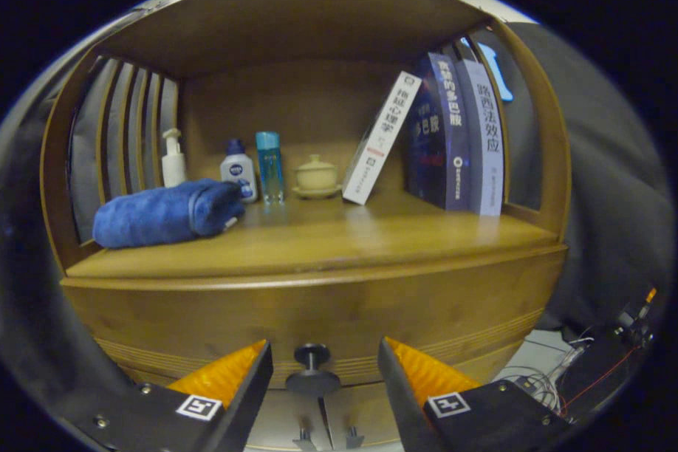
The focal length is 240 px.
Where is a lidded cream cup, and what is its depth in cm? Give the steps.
Pixel: (317, 176)
Endpoints: (295, 176), (337, 176)
Span in pixels = 337 − 295 = 42 px
True span ≈ 6.8 cm
Depth = focal length × true span / span in pixels = 240 × 6.8 / 42 = 38.9 cm
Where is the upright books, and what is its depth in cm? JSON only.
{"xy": [459, 136], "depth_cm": 23.4}
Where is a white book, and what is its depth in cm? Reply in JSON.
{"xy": [380, 139], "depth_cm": 28.5}
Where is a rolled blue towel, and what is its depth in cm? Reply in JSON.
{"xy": [168, 213], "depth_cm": 19.3}
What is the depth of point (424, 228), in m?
0.20
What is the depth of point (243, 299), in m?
0.14
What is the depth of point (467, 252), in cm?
16.0
